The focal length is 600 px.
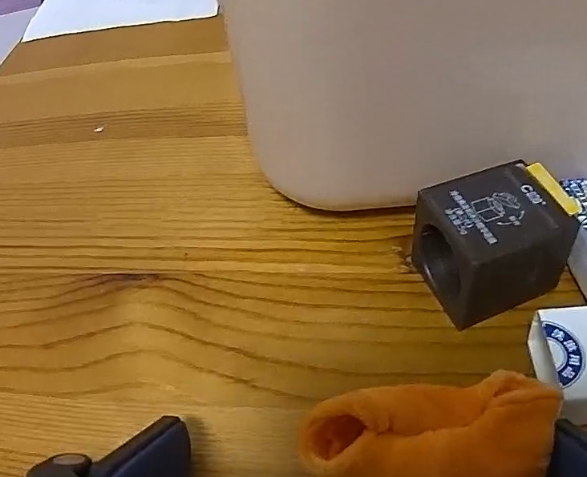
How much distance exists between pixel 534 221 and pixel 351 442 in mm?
83

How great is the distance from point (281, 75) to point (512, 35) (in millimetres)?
63

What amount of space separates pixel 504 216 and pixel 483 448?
0.228 ft

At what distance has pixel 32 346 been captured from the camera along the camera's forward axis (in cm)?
18.6

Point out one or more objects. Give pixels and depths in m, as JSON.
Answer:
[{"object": "orange cloth pouch", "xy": [435, 475], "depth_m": 0.122}, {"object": "beige plastic bin", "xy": [528, 26], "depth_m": 0.142}, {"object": "dark cube box", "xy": [487, 243], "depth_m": 0.158}, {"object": "wooden table", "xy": [62, 275], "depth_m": 0.206}]

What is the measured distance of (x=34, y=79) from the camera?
30.7cm

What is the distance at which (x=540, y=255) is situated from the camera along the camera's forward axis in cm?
16.2

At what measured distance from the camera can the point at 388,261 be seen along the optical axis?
0.647 ft

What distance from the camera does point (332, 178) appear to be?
0.620ft

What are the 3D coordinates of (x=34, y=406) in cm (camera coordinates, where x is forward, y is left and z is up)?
(17.0, 8.2, -5.0)

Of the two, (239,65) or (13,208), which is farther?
(13,208)

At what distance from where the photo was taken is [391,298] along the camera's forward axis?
7.34 inches

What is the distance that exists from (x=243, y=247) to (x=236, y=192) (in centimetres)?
2.9

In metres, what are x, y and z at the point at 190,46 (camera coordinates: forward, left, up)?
(0.310, 0.057, 0.104)

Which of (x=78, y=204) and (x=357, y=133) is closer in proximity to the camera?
(x=357, y=133)

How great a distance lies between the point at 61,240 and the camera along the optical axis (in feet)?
0.716

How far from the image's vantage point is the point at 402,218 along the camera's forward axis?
8.25 inches

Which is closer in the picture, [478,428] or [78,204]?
[478,428]
